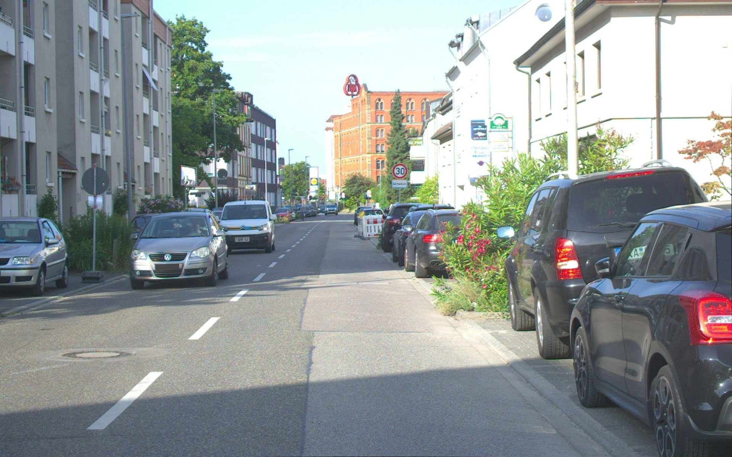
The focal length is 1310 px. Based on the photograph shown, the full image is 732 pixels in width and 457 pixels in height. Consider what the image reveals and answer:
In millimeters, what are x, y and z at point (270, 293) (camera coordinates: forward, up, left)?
(22488, -1182, 1611)

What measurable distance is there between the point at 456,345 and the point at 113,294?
33.6 feet

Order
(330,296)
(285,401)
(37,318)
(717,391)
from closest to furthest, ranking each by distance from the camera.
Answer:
1. (717,391)
2. (285,401)
3. (37,318)
4. (330,296)

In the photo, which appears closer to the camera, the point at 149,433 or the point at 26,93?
the point at 149,433

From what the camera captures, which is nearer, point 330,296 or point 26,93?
point 330,296

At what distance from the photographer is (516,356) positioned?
13.0 meters

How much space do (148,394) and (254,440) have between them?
2293 mm

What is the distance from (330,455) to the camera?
7884mm

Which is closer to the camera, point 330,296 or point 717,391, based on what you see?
point 717,391

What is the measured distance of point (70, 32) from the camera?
5388cm

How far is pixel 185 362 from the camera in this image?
12.5 m

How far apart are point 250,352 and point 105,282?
1399 cm

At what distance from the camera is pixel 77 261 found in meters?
25.8

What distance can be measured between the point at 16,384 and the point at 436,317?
7.65 metres

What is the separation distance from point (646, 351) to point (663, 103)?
2835cm

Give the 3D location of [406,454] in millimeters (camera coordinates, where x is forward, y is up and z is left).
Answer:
(8014, -1406, -267)

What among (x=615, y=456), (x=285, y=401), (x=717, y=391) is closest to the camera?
(x=717, y=391)

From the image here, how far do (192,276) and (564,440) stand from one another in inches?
675

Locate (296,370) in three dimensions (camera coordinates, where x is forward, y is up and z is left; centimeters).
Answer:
(1180, -131, 60)

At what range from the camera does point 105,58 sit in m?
59.7

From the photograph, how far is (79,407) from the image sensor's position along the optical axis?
978cm

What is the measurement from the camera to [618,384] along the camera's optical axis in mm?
8834

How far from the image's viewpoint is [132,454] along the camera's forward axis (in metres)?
7.99
